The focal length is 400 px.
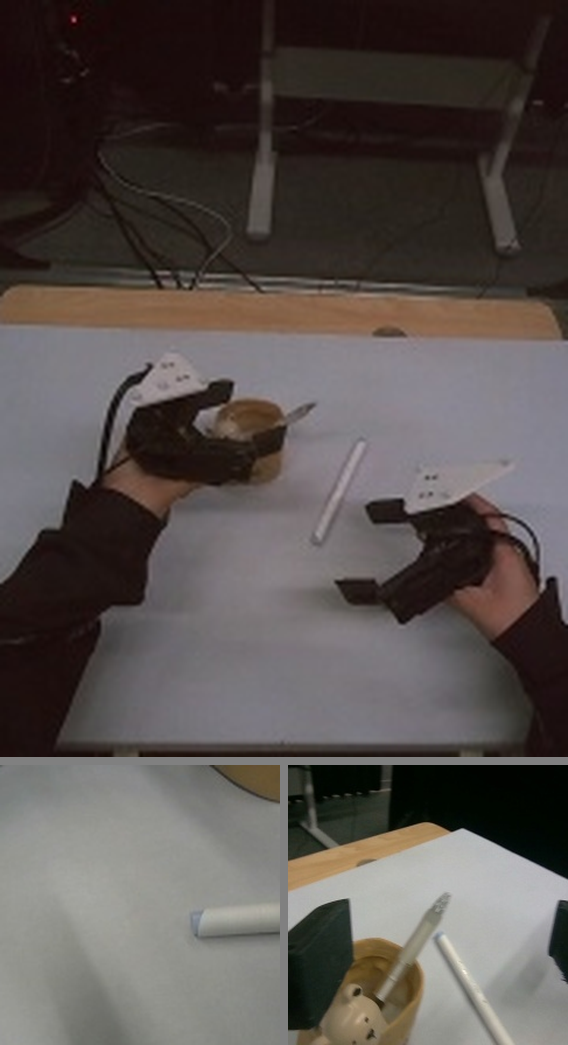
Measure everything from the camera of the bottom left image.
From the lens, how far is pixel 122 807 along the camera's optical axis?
23.5 cm

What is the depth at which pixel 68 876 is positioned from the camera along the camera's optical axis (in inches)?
8.29

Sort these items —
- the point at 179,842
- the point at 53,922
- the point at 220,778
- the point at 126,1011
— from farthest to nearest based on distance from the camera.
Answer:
the point at 220,778 > the point at 179,842 > the point at 53,922 > the point at 126,1011

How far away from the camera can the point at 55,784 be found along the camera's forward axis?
0.251 meters

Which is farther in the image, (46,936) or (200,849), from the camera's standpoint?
(200,849)

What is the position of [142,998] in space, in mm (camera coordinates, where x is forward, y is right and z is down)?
(174, 0, 39)

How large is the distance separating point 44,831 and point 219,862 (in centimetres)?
10.0

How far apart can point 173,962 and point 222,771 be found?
0.395ft

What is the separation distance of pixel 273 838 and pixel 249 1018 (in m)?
0.095

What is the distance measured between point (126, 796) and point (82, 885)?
6.9cm

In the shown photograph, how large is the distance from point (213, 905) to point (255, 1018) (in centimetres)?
5.3

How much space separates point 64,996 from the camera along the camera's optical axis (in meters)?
0.175

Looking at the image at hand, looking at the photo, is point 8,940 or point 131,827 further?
point 131,827

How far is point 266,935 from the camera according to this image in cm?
18.8

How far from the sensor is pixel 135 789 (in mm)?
244

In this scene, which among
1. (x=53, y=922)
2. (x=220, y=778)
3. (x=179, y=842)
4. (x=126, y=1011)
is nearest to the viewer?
(x=126, y=1011)

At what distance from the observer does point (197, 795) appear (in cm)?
23.8

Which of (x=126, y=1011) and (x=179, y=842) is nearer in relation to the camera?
(x=126, y=1011)

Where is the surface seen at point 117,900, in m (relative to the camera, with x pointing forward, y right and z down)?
(0.201, -0.012, -0.002)

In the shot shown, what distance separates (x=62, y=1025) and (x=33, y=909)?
0.062 metres

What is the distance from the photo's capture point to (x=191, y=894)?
0.201 m

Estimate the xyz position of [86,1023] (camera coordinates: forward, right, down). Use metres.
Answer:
(0.169, -0.023, 0.050)

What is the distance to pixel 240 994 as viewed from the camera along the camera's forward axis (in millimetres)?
174
